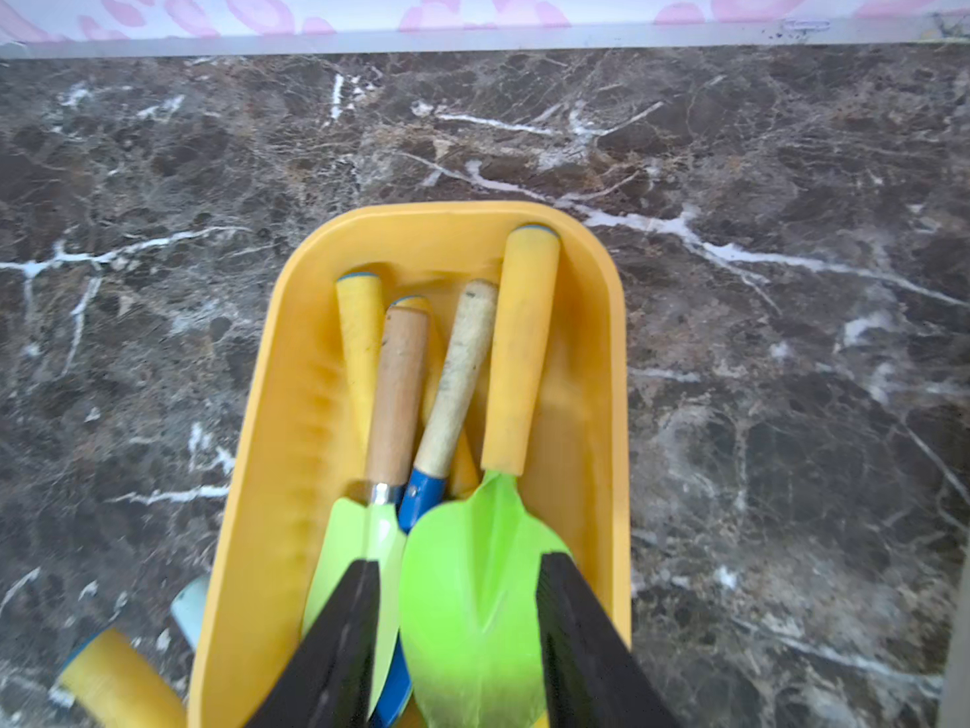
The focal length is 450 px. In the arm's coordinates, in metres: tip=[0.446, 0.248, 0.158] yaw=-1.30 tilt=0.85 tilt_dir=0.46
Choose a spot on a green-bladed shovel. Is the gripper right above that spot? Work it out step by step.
Green-bladed shovel: at (473, 587)
Where the gripper would land: (497, 555)
Offset right in the image ~ -0.010 m
Offset up in the image ~ -0.012 m
Image right, in the arm's axes = (cos(yaw), sin(yaw)) = (cos(-1.30), sin(-1.30)) = (0.267, -0.964)
Image up, in the arm's axes = (-sin(yaw), cos(yaw)) = (0.964, 0.267)
Move = offset right * image right + offset up * image up = -0.010 * (0.267, -0.964) + (-0.012) * (0.964, 0.267) = (-0.014, 0.006) m
New position = tip + move = (0.446, 0.248) + (-0.014, 0.006) = (0.432, 0.254) m
Length of the move = sqrt((-0.014)**2 + 0.006**2) = 0.015 m
Lined up (within 0.02 m)? 0.015 < 0.02, so yes
